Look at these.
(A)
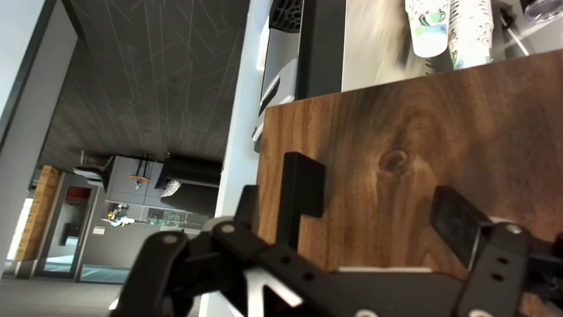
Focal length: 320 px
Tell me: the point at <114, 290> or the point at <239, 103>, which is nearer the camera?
point at <239, 103>
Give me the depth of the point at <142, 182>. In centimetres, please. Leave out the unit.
557
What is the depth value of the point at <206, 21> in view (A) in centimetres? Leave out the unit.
224
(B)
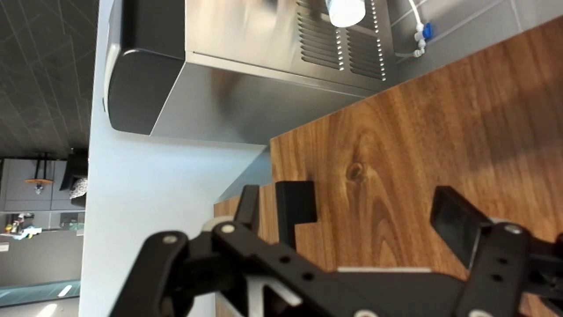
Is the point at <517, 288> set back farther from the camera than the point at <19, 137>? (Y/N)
N
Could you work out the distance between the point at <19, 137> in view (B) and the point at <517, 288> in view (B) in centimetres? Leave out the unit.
527
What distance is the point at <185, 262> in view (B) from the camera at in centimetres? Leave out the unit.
10
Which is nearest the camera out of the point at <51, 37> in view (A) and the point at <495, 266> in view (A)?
point at <495, 266> in view (A)
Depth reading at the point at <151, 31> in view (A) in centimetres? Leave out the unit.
241
